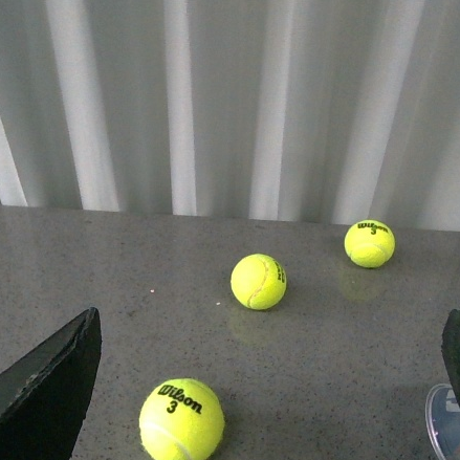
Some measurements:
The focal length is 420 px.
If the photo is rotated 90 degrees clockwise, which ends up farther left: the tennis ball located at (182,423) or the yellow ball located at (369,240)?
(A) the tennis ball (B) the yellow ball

A

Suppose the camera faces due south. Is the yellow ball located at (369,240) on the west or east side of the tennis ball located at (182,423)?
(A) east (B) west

B

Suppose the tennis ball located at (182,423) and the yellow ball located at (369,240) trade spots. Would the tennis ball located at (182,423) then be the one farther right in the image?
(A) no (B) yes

B

